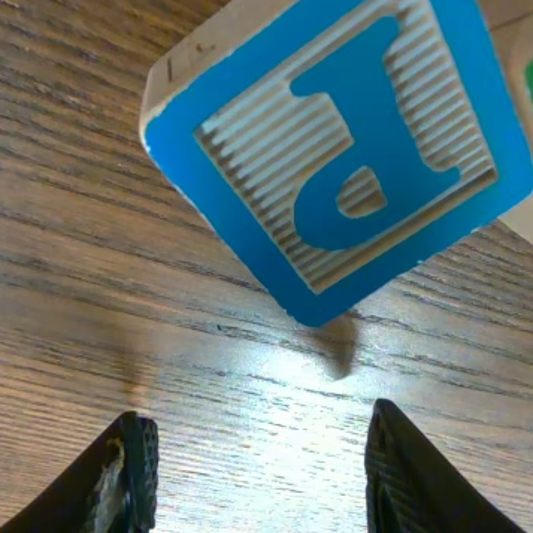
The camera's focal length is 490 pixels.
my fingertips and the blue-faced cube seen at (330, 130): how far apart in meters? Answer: 0.069 m
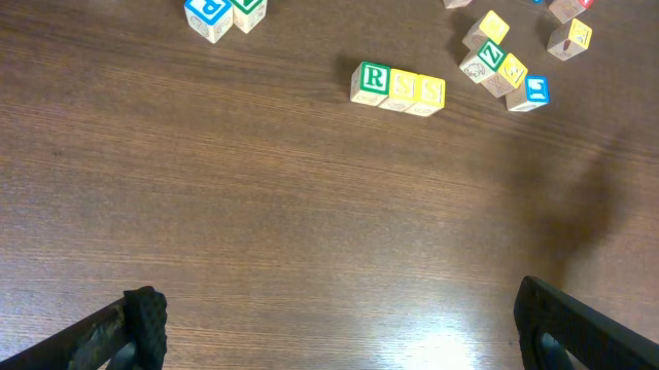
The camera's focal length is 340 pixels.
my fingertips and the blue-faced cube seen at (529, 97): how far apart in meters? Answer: 0.379 m
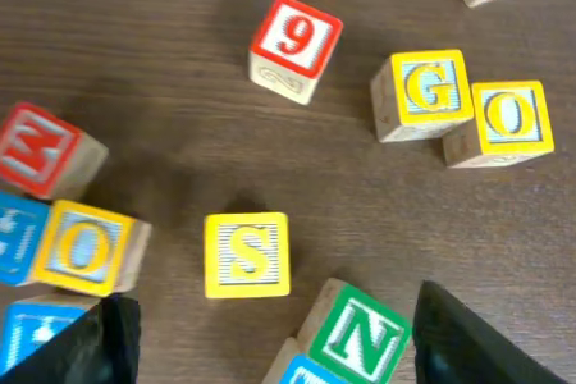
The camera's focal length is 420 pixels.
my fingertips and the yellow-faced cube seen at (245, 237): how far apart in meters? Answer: 0.061 m
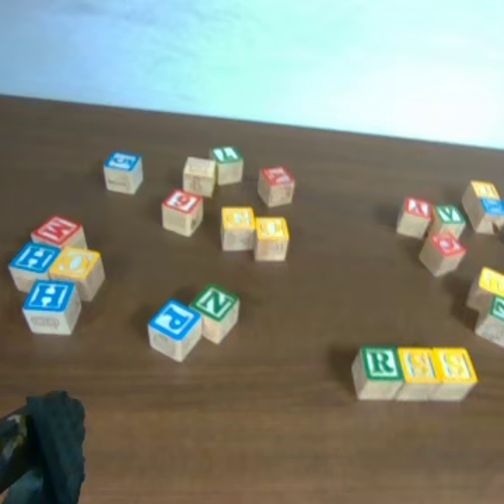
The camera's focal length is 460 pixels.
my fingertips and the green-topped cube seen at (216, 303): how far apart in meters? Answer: 0.281 m
